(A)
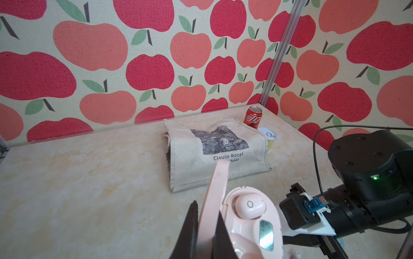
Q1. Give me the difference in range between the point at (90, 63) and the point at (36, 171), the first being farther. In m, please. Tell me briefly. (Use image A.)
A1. 0.072 metres behind.

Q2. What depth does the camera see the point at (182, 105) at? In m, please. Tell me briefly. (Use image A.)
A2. About 0.728 metres.

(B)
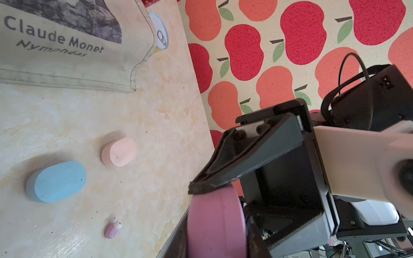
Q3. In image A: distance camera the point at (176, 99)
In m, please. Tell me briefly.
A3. Estimated at 0.694 metres.

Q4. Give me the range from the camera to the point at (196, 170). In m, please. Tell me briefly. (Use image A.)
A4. About 0.419 metres.

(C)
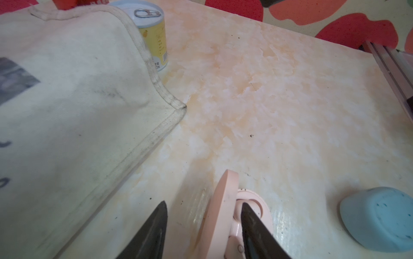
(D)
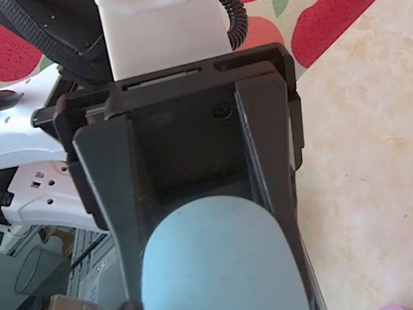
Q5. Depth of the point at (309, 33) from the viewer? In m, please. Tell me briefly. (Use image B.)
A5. It's about 0.622 metres away.

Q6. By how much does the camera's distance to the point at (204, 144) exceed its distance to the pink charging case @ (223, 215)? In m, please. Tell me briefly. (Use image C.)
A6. Around 0.080 metres deeper.

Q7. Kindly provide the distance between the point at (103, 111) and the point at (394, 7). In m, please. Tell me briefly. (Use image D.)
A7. It's about 0.574 metres.

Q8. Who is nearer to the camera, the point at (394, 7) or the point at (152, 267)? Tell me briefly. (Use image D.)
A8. The nearer one is the point at (152, 267).

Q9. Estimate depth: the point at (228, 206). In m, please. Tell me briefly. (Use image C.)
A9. Approximately 0.084 metres.

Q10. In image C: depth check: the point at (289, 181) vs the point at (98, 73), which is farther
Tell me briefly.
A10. I'd go with the point at (289, 181).

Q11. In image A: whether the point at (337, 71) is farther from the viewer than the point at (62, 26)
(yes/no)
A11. yes

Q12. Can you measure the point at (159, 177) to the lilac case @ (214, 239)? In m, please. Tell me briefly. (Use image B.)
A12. Around 0.391 metres, point to point.

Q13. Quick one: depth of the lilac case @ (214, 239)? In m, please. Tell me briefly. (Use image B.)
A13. Looks like 0.082 metres.

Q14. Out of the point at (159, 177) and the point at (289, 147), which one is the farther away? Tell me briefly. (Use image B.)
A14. Probably the point at (159, 177).

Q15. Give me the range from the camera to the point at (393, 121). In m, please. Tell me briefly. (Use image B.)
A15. 0.151 metres from the camera.

